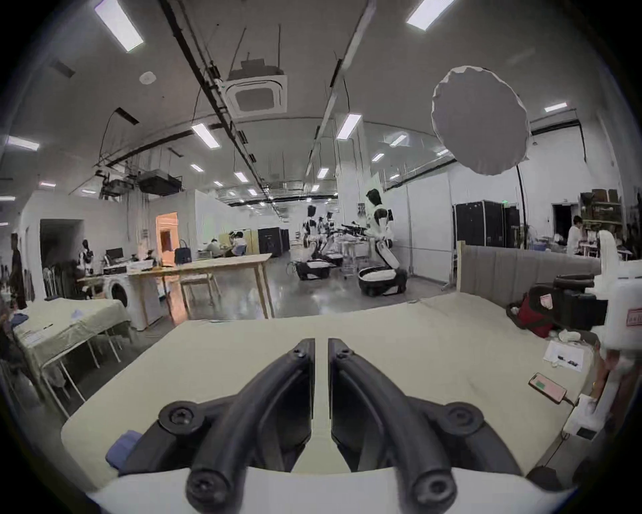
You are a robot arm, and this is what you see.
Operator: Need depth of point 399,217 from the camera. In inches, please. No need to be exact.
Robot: 141 inches
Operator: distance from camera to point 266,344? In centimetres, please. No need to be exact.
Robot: 81 centimetres
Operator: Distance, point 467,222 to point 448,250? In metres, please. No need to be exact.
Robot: 1.80 metres
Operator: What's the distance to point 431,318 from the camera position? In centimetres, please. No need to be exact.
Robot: 89 centimetres
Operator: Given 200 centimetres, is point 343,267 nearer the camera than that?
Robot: no
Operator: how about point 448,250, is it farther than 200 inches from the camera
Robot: no
